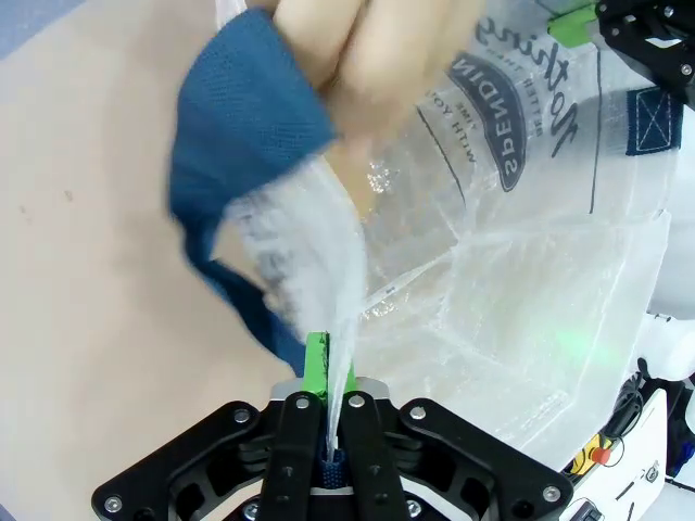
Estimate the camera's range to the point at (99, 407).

34.0 cm.

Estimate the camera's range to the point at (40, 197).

30.4 cm.

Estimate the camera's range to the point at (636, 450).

70.8 cm.

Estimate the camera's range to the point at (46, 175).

30.3 cm.

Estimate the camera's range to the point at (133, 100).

32.1 cm.

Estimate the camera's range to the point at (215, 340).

37.1 cm.

